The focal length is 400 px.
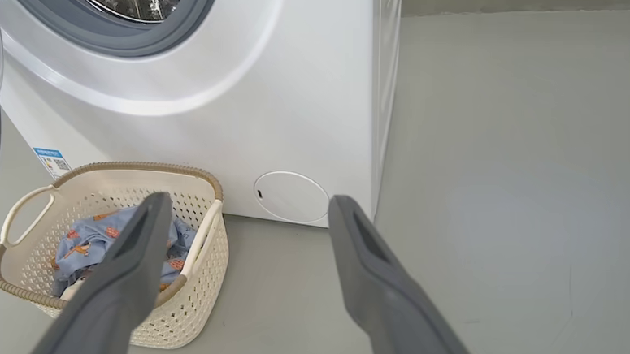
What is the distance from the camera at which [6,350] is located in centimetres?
48.7

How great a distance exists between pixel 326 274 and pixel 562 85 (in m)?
0.552

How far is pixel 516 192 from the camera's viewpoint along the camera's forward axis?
0.601m

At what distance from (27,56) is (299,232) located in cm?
45.3

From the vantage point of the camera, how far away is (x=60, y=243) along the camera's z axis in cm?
50.3

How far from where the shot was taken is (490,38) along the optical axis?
0.915 metres

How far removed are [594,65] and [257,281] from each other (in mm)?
722

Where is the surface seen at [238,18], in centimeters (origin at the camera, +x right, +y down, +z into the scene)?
(-7.5, -16.0, 38.4)

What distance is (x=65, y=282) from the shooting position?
1.646 feet

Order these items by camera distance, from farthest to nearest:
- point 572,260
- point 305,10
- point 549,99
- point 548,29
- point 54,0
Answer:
point 548,29 > point 549,99 > point 572,260 > point 54,0 > point 305,10

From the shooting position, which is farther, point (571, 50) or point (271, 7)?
point (571, 50)

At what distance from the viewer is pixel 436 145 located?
0.688m

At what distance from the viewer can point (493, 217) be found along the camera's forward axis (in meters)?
0.574

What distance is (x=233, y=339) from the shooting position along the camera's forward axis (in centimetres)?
48.2

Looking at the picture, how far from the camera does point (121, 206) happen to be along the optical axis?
0.588 m

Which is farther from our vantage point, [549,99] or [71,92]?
[549,99]

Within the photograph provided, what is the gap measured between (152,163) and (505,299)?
0.460 metres

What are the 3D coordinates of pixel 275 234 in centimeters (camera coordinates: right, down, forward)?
(-5.9, 8.3, 58.8)

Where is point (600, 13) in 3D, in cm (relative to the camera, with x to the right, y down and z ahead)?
(61.4, -35.7, 94.1)

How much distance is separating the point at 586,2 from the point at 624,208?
607 mm

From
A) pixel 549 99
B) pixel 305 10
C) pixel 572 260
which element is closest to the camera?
pixel 305 10

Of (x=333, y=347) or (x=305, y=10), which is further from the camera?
(x=333, y=347)

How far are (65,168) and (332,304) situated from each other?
0.489 meters
